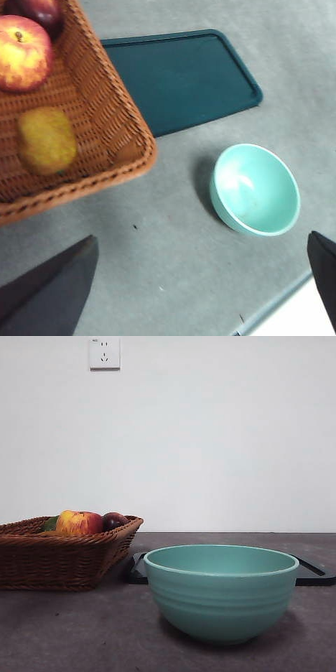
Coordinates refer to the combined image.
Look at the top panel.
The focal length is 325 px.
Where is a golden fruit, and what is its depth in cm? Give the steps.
Position in the image: (46, 140)
Edge pixels: (36, 108), (55, 173)
Size in the image = √((55 − 36)² + (173 − 108)²) = 68 px
Real size ≈ 6.6 cm
Distance = focal length × real size / size in the image = 325 × 6.6 / 68 = 31.5 cm
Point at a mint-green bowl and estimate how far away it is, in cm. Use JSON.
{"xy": [256, 190], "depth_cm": 45.7}
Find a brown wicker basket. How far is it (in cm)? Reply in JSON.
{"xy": [109, 106], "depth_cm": 37.7}
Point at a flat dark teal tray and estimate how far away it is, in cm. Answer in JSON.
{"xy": [177, 78], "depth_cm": 49.6}
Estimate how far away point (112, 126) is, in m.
0.379
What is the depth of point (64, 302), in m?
0.098
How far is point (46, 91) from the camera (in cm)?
38.8
